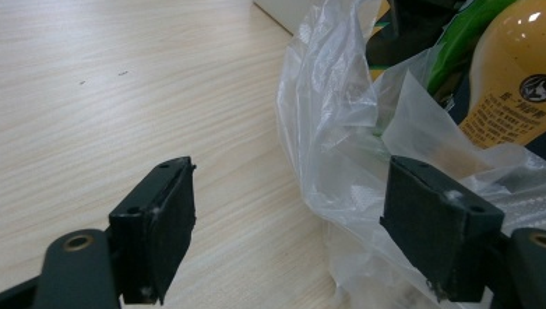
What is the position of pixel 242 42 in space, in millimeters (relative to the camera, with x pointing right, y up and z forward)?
(-33, 119, 323)

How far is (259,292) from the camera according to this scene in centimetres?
16.1

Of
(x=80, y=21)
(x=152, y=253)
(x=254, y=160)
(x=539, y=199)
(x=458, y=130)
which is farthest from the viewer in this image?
(x=80, y=21)

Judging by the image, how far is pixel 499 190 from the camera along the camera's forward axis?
11.1 cm

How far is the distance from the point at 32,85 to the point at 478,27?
30.6 cm

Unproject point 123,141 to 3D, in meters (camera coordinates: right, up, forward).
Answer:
(-0.107, 0.009, 0.214)

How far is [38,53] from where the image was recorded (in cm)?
26.8

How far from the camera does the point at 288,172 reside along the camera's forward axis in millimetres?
217

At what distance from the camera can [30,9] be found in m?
0.316

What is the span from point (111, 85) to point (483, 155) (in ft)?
0.859

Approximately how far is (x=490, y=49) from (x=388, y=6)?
8.2 cm

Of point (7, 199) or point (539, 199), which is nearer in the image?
point (539, 199)

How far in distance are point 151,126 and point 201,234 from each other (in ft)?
0.323

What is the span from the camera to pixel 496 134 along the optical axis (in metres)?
0.117

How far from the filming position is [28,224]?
0.167 meters

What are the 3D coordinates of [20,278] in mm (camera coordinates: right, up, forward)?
(-127, -62, 148)

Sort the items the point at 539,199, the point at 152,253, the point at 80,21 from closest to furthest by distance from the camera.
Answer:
the point at 152,253 → the point at 539,199 → the point at 80,21

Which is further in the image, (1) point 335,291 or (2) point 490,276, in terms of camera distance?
(1) point 335,291

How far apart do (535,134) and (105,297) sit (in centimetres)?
14.7

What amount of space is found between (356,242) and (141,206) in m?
0.141

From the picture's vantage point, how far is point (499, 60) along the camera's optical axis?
11.6cm

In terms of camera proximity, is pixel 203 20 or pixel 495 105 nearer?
pixel 495 105

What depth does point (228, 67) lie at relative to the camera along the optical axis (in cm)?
28.9
